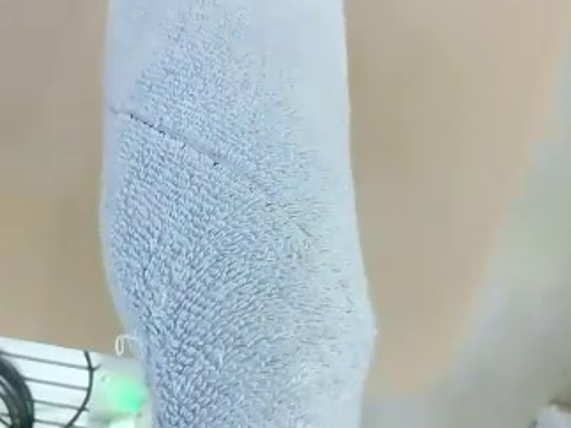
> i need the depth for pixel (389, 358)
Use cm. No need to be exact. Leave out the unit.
54
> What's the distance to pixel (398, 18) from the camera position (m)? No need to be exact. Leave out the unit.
0.43
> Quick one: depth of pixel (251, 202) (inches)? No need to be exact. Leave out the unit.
5
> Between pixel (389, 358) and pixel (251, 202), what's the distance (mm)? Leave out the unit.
454
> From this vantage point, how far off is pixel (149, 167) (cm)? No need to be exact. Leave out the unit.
12
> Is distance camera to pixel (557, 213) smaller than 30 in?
No
